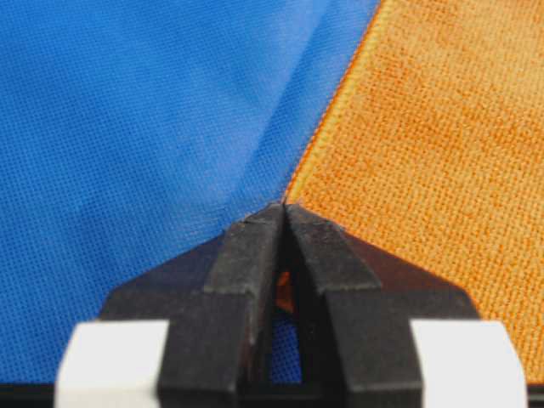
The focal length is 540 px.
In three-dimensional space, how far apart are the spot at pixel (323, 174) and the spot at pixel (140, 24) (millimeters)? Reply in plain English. Going straight from the spot at pixel (323, 174) to the spot at pixel (140, 24) covers 75mm.
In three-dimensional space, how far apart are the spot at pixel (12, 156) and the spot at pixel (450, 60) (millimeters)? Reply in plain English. Going straight from the spot at pixel (12, 156) to the spot at pixel (450, 60) covers 140mm.
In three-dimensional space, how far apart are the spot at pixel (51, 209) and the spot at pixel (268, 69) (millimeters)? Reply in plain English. Going straight from the spot at pixel (51, 209) to the spot at pixel (268, 69) covers 76mm.
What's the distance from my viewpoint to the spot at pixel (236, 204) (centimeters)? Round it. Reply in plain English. Seen from the camera, the spot at pixel (236, 204) lies at a depth of 17cm.
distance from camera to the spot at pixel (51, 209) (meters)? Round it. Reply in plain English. The distance from the camera to the spot at pixel (51, 209) is 0.15m.
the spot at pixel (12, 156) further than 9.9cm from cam Yes
